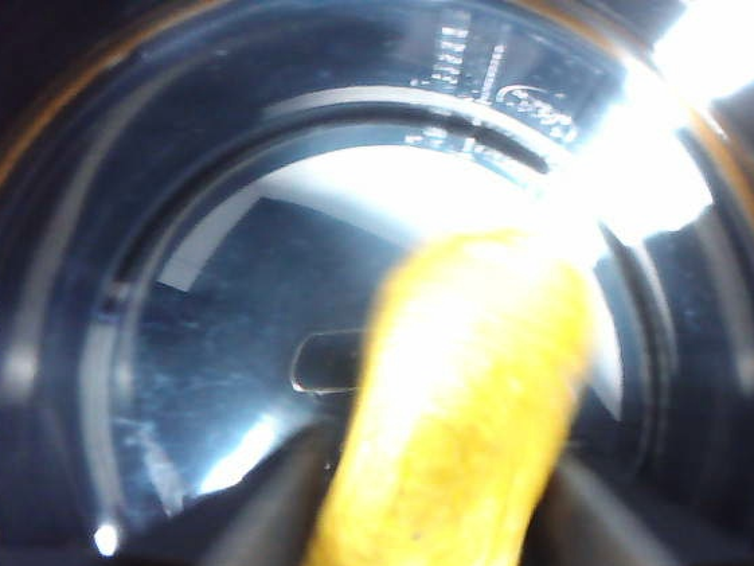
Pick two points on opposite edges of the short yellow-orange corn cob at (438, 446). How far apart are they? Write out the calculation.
True span ≈ 3.6 cm
Endpoints: (350, 421), (549, 478)
Span in pixels = √((549 − 350)² + (478 − 421)²) = 207 px
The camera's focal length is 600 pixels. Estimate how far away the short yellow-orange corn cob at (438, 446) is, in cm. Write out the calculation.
Distance from the camera = focal length × true span / span in pixels = 600 × 3.6 / 207 = 10.4 cm
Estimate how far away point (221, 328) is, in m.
0.15
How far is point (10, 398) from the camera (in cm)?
12.5
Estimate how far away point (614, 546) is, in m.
0.10
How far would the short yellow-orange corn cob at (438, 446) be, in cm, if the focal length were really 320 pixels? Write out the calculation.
Distance from the camera = focal length × true span / span in pixels = 320 × 3.6 / 207 = 5.6 cm
